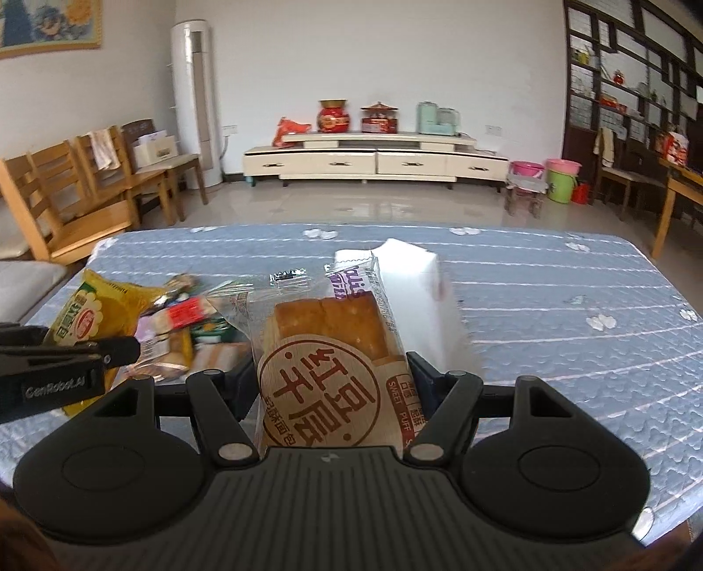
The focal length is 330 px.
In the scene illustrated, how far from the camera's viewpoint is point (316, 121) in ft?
7.730

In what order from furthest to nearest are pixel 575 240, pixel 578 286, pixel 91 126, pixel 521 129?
pixel 521 129 > pixel 91 126 > pixel 575 240 > pixel 578 286

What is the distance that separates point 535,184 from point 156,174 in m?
2.407

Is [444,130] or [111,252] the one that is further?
[444,130]

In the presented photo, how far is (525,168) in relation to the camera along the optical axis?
2.055 metres

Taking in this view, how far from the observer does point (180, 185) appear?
2595 mm

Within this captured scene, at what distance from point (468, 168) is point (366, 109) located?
0.865 meters

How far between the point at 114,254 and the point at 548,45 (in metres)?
2.871

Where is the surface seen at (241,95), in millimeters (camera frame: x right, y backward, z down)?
(-837, -2285, -1616)

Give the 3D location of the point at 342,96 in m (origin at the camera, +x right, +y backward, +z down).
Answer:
(-0.007, -2.213, -1.483)

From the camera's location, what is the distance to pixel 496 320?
0.293 m

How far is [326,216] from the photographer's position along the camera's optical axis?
197.8 cm

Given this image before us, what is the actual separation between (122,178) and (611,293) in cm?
245.9

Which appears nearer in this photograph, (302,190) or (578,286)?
(578,286)

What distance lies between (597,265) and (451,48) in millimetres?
2295

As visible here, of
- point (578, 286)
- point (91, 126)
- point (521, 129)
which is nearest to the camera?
point (578, 286)

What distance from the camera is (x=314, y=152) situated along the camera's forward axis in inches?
92.10

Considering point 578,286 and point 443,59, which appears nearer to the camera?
point 578,286

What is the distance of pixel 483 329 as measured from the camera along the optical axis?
0.929ft

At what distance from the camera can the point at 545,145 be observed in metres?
2.055

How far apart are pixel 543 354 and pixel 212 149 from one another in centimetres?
294.2

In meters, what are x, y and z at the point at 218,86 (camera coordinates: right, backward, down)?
(-1.051, -2.246, -1.721)

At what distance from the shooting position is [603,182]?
6.853ft
